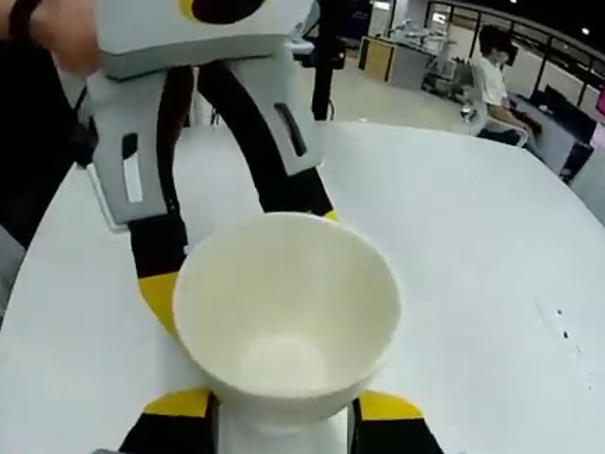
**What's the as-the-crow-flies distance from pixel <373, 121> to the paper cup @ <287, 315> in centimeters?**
293.0 cm

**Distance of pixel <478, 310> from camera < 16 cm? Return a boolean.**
False

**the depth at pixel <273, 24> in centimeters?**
9.1 cm

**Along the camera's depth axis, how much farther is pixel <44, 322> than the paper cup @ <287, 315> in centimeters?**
6.2 cm

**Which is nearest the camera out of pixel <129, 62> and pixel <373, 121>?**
Pixel <129, 62>

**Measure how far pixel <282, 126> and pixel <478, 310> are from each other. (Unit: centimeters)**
25.6 cm

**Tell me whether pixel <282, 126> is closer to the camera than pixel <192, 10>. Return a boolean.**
False

